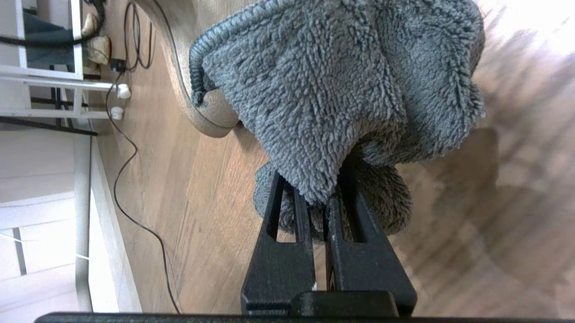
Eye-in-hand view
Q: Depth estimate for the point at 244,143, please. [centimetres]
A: The camera is 51.6 cm from the point at 244,143.
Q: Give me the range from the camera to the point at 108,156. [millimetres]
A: Depth: 1476 mm.
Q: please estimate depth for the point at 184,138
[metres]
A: Around 0.718 m.
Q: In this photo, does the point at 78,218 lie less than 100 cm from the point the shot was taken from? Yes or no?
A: No
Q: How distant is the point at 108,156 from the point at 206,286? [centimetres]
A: My estimate is 113.1 cm.
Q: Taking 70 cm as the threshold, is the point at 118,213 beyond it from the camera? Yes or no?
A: Yes
